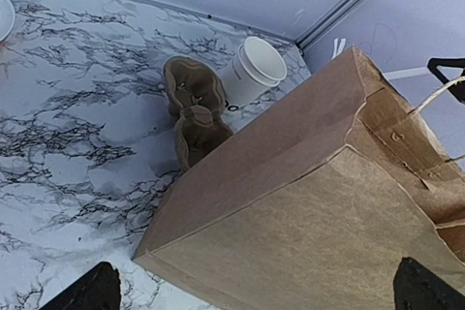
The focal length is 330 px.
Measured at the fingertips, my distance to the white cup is 0.412 m.
